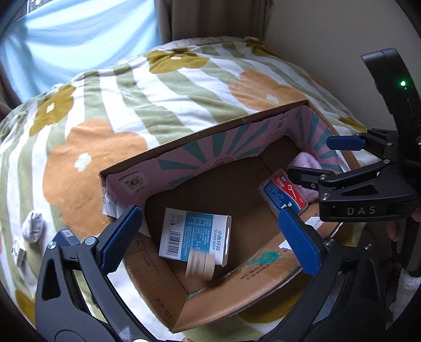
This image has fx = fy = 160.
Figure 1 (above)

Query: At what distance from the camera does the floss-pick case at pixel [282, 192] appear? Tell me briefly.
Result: Close to 22.4 centimeters.
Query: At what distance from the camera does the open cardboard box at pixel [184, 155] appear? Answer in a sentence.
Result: It's roughly 18.4 centimeters from the lens.
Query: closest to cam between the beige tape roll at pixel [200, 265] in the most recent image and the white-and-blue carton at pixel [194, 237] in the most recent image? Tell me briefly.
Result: Looks like the beige tape roll.
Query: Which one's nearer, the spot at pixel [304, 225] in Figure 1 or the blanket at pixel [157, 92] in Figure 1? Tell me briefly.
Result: Should be the spot at pixel [304, 225] in Figure 1.
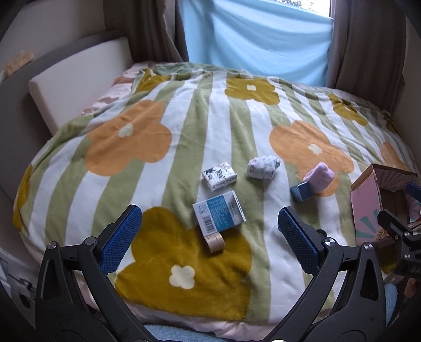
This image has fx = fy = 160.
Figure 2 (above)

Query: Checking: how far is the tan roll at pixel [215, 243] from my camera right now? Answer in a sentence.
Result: The camera is 25.7 centimeters from the tan roll at pixel [215, 243].
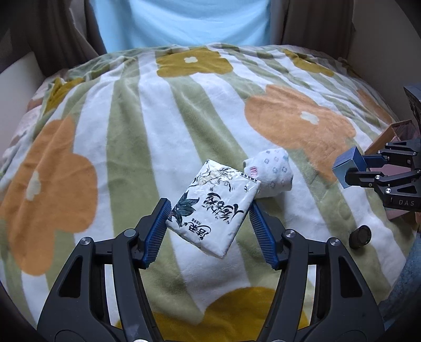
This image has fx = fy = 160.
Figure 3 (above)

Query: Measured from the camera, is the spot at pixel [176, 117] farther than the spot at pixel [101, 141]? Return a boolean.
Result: true
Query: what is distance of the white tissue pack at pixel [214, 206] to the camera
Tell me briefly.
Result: 10.3 centimeters or so.
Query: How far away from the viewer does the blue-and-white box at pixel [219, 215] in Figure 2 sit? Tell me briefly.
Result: Around 29.0 centimeters.
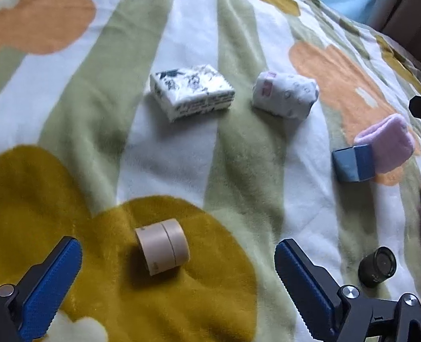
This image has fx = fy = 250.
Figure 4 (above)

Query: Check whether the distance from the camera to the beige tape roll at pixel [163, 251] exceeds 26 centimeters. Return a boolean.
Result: false
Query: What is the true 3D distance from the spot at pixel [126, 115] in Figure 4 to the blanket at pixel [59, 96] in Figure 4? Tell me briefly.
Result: Straight line: 6.5 centimeters.
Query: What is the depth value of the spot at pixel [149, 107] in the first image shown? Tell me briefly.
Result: Depth: 37.2 centimeters.
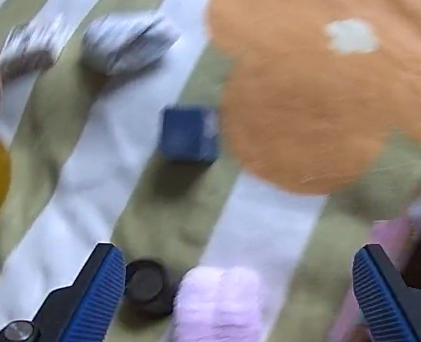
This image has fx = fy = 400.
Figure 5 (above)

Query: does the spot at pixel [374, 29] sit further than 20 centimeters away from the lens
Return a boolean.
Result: true
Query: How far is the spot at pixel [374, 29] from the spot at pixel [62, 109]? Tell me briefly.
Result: Approximately 28.8 centimeters.
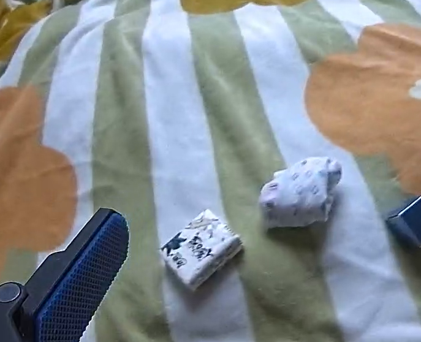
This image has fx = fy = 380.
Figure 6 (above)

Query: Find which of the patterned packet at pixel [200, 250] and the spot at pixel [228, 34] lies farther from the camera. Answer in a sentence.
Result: The spot at pixel [228, 34] is further.
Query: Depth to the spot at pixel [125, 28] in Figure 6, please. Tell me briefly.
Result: Depth: 52.4 centimeters.
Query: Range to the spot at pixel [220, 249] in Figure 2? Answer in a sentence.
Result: I'd say 26.0 centimeters.
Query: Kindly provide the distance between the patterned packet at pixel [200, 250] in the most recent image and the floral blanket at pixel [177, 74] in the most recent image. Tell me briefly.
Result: Roughly 23.7 centimeters in a straight line.
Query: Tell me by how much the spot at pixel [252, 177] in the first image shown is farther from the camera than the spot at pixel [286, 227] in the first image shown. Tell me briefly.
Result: About 16.3 centimeters.
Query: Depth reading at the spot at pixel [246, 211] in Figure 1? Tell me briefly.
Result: Around 22.8 centimeters.
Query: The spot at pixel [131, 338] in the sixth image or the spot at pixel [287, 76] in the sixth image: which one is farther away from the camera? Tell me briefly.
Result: Probably the spot at pixel [287, 76] in the sixth image.
